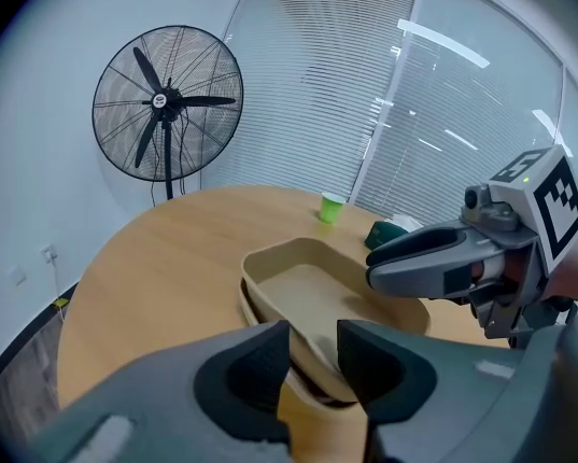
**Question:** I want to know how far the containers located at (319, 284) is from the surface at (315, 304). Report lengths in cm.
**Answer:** 2.1 cm

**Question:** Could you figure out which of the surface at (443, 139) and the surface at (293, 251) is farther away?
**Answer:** the surface at (443, 139)

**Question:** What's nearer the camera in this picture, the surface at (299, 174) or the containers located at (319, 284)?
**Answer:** the containers located at (319, 284)

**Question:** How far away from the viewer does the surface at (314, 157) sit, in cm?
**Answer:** 81.0 cm

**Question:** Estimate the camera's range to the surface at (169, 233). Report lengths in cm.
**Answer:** 27.8 cm

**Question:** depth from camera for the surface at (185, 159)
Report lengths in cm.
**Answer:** 78.2 cm

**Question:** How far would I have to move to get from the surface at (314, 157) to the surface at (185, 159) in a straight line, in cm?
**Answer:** 68.5 cm

